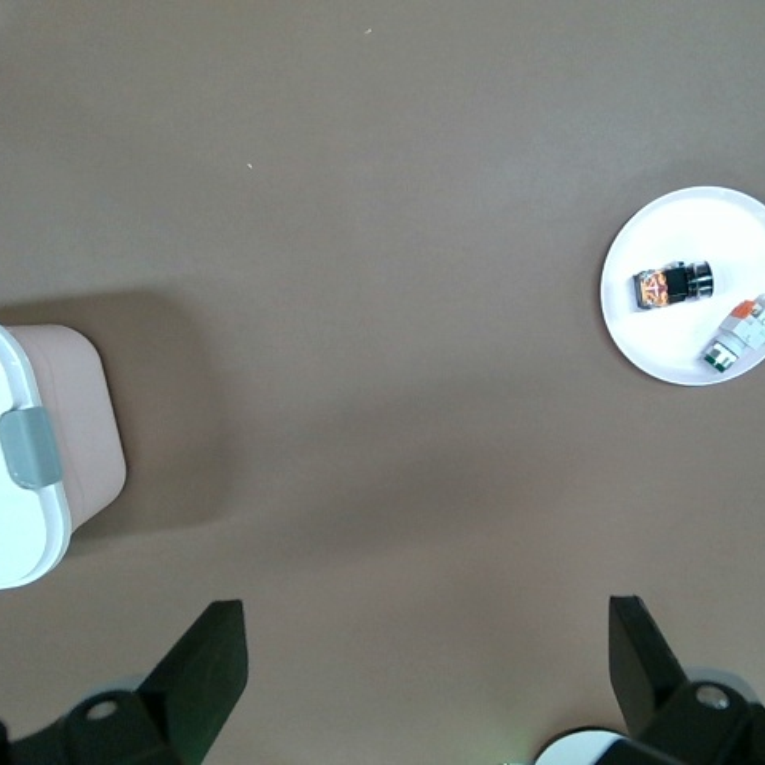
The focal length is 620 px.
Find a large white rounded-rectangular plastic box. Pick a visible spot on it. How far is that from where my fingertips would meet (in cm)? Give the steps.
Where the fingertips would meet: at (426, 609), depth ~ 16.4 cm
Large white rounded-rectangular plastic box: at (37, 439), depth ~ 48.8 cm
Forward = object depth - fingertip depth = 48.8 - 16.4 = 32.4 cm
Right of the fingertips ~ -33.3 cm
Down from the fingertips ~ -1.7 cm
Total distance = sqrt(forward**2 + right**2 + down**2) = sqrt(32.4**2 + (-33.3)**2 + (-1.7)**2) = 46.5 cm
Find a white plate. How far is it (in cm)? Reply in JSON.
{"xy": [713, 223], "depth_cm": 57.9}
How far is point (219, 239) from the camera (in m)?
0.608
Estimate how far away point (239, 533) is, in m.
0.664
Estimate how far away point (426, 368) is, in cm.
62.1
